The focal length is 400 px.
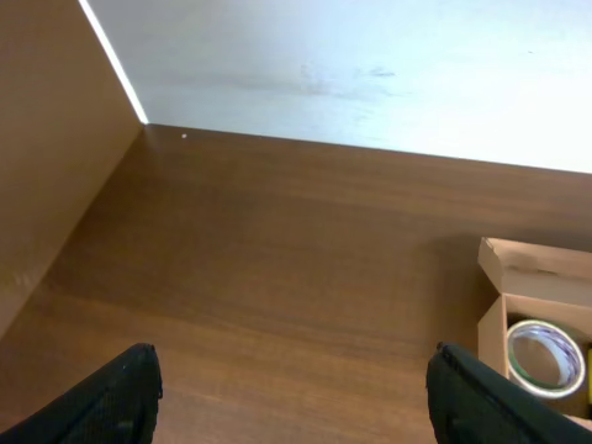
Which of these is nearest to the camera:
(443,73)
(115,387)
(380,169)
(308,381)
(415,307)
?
(115,387)

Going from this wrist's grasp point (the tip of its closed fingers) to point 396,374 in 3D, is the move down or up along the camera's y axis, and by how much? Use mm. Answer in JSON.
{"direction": "down", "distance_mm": 176}

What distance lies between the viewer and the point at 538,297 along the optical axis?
49.7cm

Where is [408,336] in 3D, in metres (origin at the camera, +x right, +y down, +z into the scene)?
(0.164, 0.166, 0.578)

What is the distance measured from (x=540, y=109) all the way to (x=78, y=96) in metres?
0.80

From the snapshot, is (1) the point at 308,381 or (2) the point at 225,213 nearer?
(1) the point at 308,381

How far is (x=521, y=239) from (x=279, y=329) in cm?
42.3

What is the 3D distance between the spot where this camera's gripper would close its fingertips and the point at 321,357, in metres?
0.50

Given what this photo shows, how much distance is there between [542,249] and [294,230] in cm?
39.3

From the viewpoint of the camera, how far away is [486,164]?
0.76m

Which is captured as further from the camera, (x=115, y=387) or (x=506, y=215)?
(x=506, y=215)

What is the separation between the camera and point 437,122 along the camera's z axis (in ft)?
2.37

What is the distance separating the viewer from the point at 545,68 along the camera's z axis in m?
0.59

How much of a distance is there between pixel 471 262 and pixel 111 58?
76.5 cm

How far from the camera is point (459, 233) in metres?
0.67

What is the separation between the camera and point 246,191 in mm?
769

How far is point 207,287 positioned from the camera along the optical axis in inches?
25.74

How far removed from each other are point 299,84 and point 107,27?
367 millimetres

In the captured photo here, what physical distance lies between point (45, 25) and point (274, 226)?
49.0cm

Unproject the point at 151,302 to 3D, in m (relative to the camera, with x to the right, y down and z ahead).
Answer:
(-0.233, 0.130, 0.646)

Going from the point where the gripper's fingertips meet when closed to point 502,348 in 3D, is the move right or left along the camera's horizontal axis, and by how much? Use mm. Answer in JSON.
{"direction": "right", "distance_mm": 242}

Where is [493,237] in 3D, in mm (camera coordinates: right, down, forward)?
(331, 26, 662)

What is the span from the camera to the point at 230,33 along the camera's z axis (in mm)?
685

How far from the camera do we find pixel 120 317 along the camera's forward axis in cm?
63.6

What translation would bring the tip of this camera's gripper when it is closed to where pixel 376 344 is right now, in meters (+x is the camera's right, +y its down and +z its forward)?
(0.116, 0.143, 0.479)

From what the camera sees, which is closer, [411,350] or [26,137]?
[411,350]

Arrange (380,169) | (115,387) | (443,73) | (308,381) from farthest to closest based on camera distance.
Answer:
(380,169), (443,73), (308,381), (115,387)
